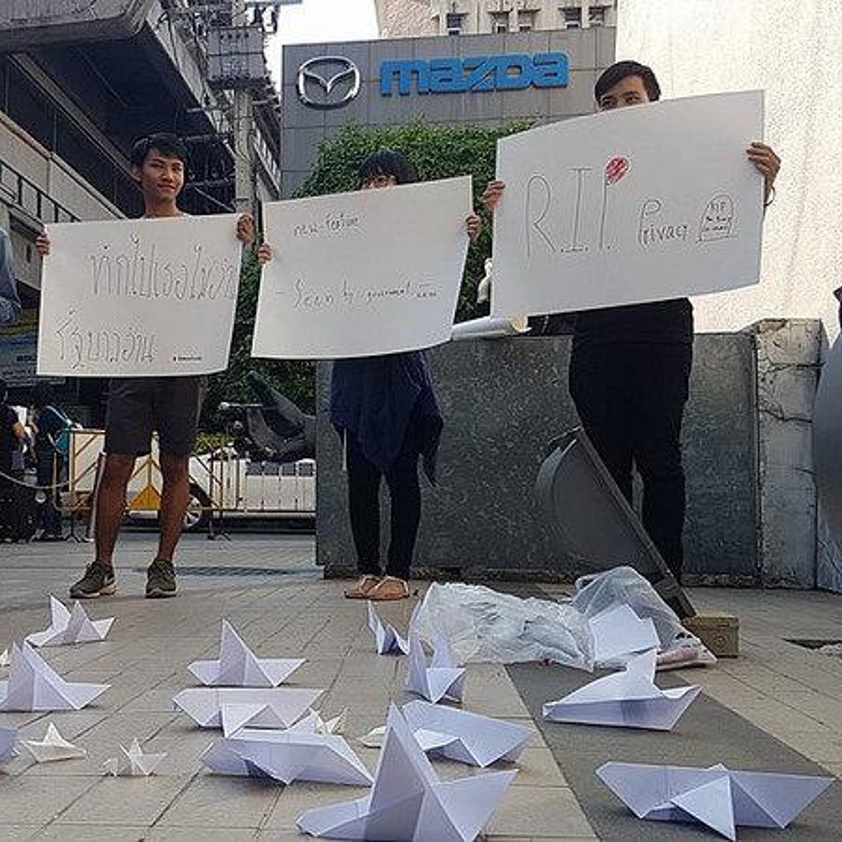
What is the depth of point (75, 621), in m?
3.959
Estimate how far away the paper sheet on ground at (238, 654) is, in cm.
302.7
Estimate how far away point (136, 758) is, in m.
2.160
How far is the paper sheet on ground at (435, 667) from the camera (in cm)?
286.5
